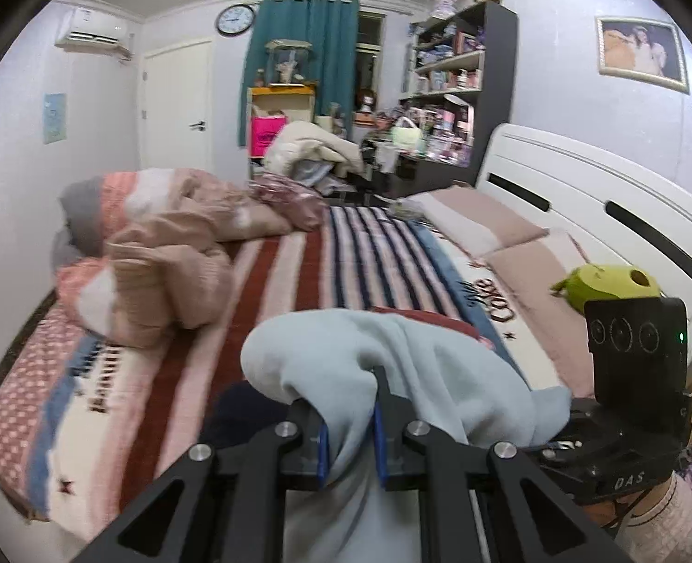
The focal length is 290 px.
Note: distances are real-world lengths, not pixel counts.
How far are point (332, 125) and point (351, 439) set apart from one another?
2931 mm

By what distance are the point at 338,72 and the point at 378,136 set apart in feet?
2.727

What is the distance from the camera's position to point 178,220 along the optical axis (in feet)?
1.884

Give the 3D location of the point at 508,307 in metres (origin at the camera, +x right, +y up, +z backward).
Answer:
(0.504, -0.074, -0.777)

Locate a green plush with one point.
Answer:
[607,286]

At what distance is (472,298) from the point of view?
2.684ft

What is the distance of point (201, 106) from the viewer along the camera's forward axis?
2.328 metres

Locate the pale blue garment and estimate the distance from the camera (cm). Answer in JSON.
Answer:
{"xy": [399, 358], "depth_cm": 11.6}

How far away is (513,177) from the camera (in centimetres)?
125.0

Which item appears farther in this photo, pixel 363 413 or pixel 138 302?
pixel 138 302

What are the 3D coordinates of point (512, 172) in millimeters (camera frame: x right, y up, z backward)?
(886, 601, -1255)

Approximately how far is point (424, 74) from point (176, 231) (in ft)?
8.361

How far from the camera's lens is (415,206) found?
1361 millimetres

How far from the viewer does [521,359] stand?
0.594m

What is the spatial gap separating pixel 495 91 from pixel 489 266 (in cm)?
119.1

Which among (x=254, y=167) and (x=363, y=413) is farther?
(x=254, y=167)

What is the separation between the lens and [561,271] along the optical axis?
0.776 m

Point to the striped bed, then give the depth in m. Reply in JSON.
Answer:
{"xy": [278, 283], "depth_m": 0.797}

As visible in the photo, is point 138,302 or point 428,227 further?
point 428,227

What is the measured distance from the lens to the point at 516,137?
1.196 meters
